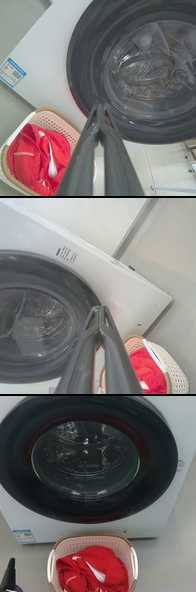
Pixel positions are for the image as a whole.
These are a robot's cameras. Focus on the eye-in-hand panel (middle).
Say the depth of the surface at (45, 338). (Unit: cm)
50.0 cm, roughly.
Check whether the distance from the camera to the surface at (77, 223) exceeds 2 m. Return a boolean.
false
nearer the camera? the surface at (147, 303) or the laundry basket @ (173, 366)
The laundry basket @ (173, 366).
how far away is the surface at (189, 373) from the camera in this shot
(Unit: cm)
39.5 cm.
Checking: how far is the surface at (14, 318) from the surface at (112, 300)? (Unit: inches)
It's about 12.8 in.
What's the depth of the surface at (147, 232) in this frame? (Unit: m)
It's about 0.927 m away.
